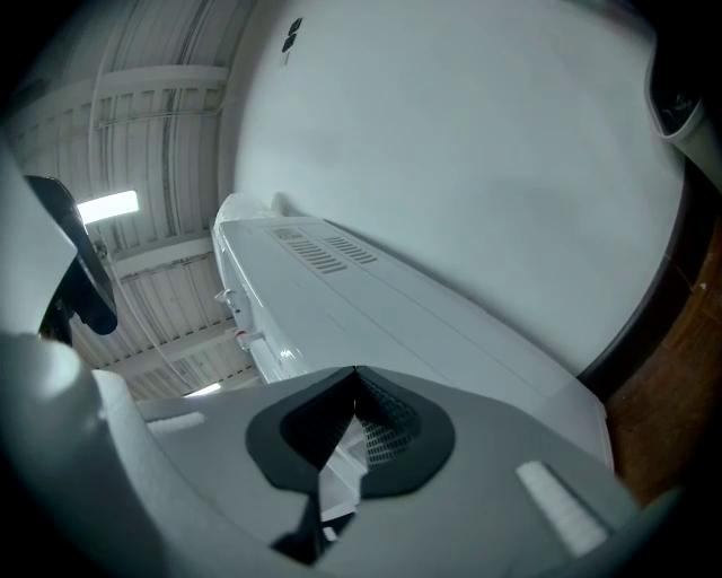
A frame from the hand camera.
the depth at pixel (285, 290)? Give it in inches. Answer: 6.9in
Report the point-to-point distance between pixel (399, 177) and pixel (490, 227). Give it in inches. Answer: 7.5in
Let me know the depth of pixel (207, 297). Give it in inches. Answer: 81.7in
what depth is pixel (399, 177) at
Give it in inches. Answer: 11.8in
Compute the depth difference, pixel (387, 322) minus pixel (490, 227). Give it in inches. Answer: -2.3in
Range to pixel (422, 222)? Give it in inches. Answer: 11.7in
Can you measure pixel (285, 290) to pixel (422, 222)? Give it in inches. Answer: 10.3in
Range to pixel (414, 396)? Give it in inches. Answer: 2.6in
